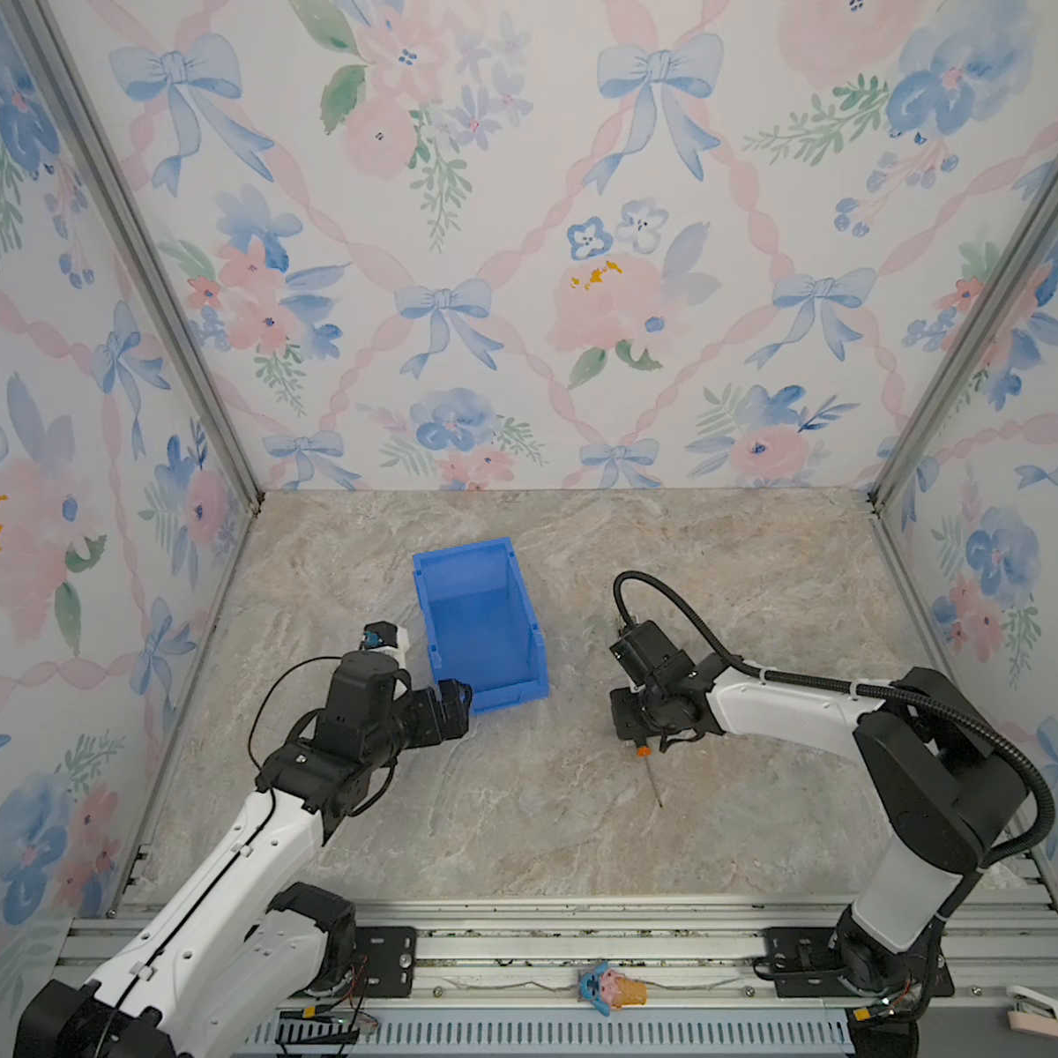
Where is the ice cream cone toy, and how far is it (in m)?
(608, 990), 0.711 m
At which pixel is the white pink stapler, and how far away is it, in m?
(1030, 1010), 0.710 m
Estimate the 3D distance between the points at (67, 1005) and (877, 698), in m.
0.596
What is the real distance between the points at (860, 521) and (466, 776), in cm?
83.2
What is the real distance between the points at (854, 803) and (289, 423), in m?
1.049
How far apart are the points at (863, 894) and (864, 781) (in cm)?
29.4
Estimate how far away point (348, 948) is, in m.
0.686
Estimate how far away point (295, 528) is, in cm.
118.2
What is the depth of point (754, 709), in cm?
62.2
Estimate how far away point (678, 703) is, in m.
0.689
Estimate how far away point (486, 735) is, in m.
0.933
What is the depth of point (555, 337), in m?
1.014
